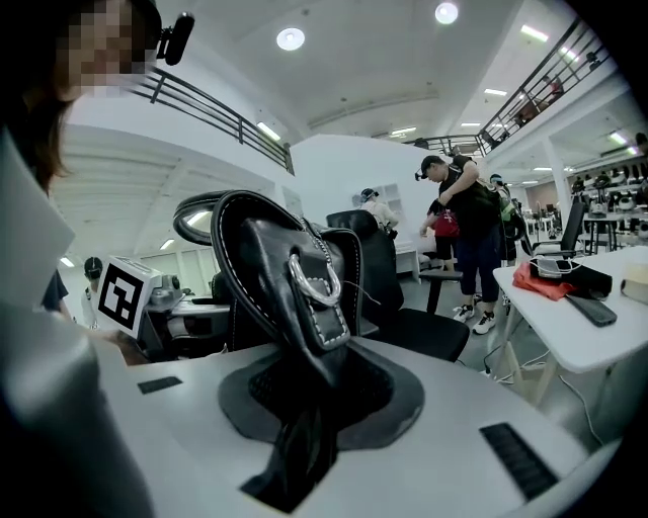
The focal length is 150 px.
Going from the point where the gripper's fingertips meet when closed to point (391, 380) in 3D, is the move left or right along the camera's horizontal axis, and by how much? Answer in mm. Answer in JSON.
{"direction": "right", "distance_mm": 37}

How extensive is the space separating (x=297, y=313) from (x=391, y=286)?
928 millimetres

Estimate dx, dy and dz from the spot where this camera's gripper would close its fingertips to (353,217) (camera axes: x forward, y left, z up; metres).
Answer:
(0.808, -0.185, 0.319)

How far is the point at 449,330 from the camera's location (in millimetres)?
565

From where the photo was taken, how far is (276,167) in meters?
2.716

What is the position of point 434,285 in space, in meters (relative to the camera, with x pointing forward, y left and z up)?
(0.714, -0.591, -0.139)

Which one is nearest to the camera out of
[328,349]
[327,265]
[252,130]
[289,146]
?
[328,349]

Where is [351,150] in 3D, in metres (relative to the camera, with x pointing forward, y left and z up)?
(2.773, -0.562, 2.303)

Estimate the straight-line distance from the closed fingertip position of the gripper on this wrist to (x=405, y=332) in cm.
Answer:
76.7

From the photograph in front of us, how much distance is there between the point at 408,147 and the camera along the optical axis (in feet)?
8.037

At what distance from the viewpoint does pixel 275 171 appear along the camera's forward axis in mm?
2659

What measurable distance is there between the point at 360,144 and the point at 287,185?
178.9 centimetres

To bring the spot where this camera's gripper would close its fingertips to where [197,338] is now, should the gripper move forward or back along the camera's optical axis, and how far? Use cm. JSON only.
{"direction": "forward", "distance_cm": 2.8}

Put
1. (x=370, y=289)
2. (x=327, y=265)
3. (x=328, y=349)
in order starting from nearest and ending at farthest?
(x=328, y=349) → (x=327, y=265) → (x=370, y=289)

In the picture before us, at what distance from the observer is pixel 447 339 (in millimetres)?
519

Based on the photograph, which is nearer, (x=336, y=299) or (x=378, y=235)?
(x=336, y=299)

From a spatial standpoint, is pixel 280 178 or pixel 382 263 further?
pixel 280 178

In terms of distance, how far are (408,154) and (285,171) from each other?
256.9 cm

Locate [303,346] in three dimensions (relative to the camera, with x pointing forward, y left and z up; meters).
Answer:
(0.076, 0.012, -0.047)

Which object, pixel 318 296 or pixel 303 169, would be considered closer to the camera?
pixel 318 296

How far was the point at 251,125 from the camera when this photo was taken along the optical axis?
2.145 m

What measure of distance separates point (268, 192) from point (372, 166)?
206.7 cm

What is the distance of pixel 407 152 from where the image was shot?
246.0 centimetres

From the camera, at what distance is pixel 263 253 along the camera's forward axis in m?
0.087

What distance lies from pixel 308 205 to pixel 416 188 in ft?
7.254

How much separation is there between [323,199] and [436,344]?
3.065 metres

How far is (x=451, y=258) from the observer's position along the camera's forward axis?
2.094 m
